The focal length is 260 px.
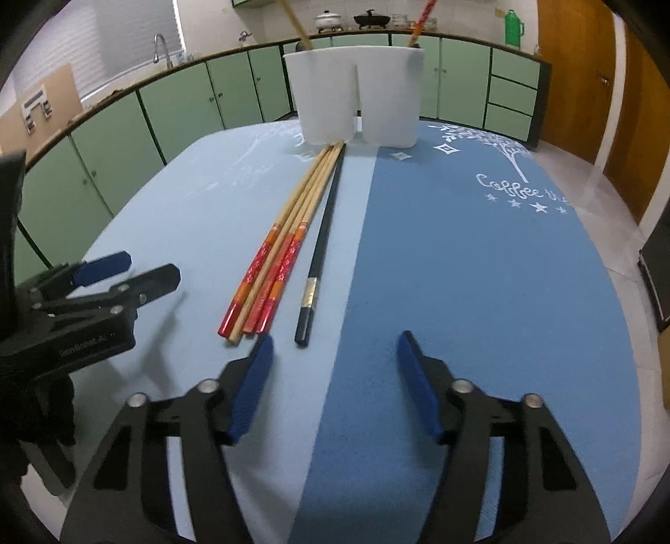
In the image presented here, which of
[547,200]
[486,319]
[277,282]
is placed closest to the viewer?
[486,319]

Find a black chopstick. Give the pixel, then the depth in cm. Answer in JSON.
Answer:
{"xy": [320, 250], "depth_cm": 16.5}

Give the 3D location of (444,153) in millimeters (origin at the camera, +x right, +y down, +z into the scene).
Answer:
(123, -135, 248)

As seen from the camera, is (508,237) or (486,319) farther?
(508,237)

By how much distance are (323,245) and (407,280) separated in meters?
0.059

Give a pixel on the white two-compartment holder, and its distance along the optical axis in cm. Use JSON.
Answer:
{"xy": [326, 96], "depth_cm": 23.0}

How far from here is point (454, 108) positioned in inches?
57.64

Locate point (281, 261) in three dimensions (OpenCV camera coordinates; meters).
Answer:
(-0.035, -0.007, 0.162)

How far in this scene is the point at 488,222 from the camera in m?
0.172

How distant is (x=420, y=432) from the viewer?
0.093 metres

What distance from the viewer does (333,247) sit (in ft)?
0.555

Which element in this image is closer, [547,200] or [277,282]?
[277,282]

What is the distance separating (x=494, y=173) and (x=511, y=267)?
0.444ft

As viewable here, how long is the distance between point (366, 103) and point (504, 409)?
28.4 centimetres

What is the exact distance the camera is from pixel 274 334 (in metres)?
0.134

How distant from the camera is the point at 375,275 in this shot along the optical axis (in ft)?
0.497

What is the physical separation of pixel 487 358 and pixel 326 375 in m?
0.083

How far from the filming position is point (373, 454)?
9.0 centimetres

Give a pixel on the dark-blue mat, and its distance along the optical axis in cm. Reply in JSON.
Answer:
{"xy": [481, 293], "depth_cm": 13.5}

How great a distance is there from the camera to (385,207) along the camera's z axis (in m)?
0.192
